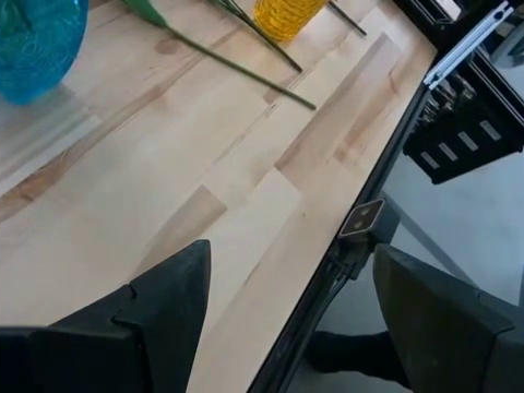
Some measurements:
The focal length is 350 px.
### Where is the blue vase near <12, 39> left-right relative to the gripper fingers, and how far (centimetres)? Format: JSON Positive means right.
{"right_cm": -15.9}

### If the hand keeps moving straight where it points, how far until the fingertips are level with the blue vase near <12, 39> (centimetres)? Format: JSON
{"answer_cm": 12.7}

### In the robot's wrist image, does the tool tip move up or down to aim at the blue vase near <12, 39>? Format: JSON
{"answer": "up"}

